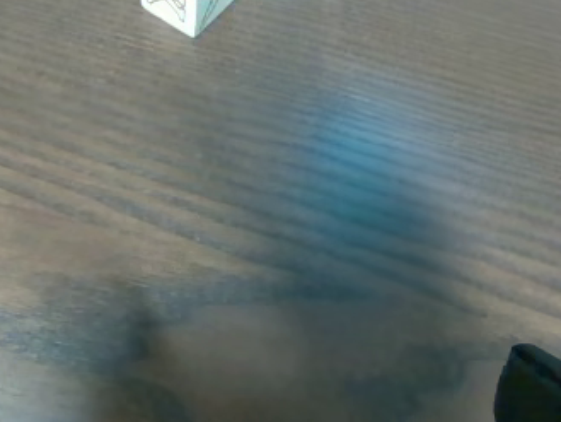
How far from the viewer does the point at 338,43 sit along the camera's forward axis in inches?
9.20

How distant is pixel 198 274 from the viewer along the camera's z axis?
184mm

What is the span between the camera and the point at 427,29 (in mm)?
245

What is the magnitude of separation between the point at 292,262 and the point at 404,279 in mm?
39

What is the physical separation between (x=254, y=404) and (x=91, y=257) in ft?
0.230

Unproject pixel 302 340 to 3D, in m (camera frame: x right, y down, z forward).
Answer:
(0.007, 0.041, 0.182)

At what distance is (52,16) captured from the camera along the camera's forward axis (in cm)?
21.6

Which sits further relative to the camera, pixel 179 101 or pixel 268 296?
pixel 179 101

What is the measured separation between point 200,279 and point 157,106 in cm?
6.9

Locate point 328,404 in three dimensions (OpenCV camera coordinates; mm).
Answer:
(14, 59, 175)

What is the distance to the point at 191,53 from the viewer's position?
219 millimetres

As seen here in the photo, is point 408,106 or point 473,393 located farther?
point 408,106

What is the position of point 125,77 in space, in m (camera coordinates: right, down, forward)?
(-0.061, -0.052, 0.210)

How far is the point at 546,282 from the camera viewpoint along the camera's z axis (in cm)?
20.5

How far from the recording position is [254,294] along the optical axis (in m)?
0.185

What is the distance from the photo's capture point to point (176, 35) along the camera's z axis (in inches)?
8.73

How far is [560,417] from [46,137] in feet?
0.578

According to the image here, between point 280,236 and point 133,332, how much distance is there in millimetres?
58

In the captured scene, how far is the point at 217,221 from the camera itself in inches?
7.59

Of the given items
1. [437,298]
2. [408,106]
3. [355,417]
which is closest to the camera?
[355,417]

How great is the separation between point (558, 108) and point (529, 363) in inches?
7.05

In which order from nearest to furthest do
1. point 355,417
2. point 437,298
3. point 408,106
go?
point 355,417 → point 437,298 → point 408,106

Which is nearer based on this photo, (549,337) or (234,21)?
(549,337)
